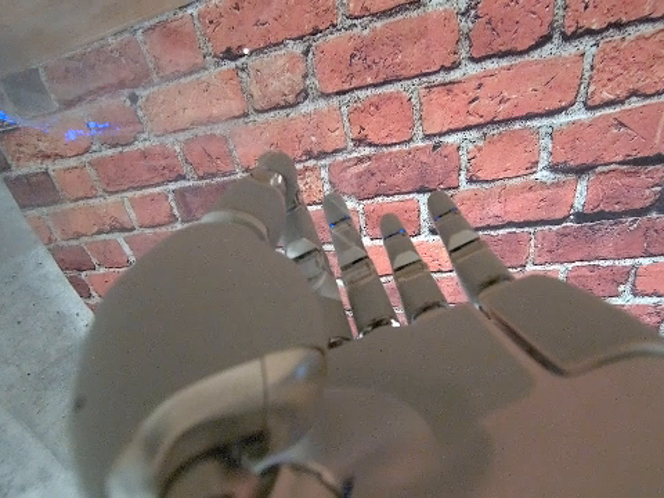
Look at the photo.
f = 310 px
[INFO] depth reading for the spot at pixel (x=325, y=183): 473 mm
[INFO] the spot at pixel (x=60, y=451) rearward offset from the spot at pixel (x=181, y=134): 225 mm
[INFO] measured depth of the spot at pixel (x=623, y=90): 341 mm
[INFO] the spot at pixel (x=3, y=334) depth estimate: 656 mm
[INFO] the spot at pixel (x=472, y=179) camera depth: 419 mm
